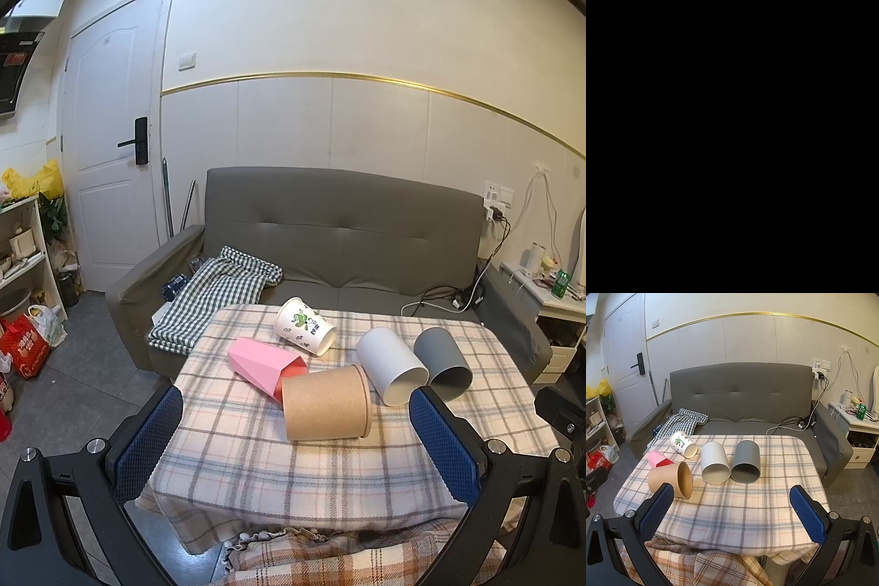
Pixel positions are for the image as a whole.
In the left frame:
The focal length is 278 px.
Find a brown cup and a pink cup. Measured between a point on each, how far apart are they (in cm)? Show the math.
Brown cup: pixel (325, 408), depth ≈ 26.6 cm
Pink cup: pixel (262, 363), depth ≈ 32.8 cm
Difference in the image plane ≈ 7.8 cm
Depth difference = 32.8 − 26.6 = 6.2 cm
Total distance = √(difference in the image plane² + depth difference²) = √(7.8² + 6.2²) = 10.0 cm
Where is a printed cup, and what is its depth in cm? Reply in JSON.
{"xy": [304, 325], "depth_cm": 40.5}
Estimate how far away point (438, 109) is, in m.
0.773
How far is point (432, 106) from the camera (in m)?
0.774
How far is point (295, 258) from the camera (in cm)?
106.0
